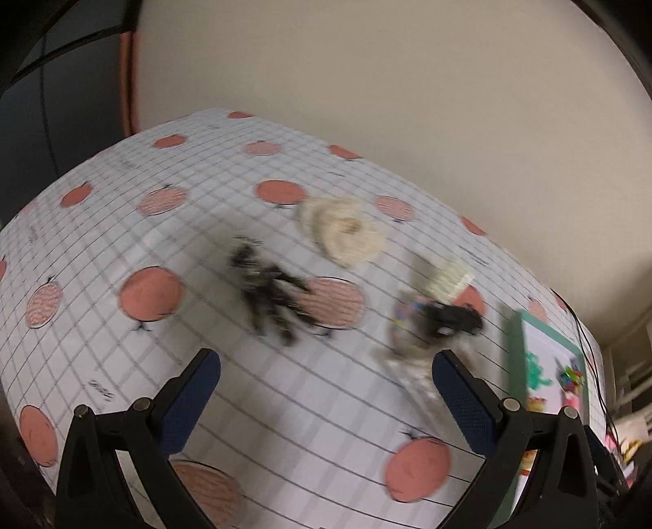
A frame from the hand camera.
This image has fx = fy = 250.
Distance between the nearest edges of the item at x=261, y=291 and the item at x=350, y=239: 6 cm
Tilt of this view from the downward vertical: 42 degrees
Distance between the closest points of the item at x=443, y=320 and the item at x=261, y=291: 11 cm
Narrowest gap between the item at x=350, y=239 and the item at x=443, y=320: 8 cm
